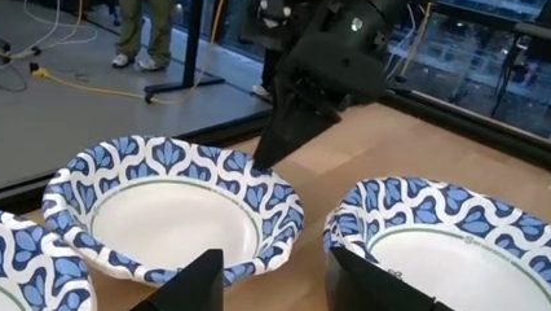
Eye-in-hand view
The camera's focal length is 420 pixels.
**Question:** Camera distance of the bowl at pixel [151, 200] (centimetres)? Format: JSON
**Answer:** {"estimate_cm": 35.5}

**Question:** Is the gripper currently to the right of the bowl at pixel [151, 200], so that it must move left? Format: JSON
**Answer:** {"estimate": true}

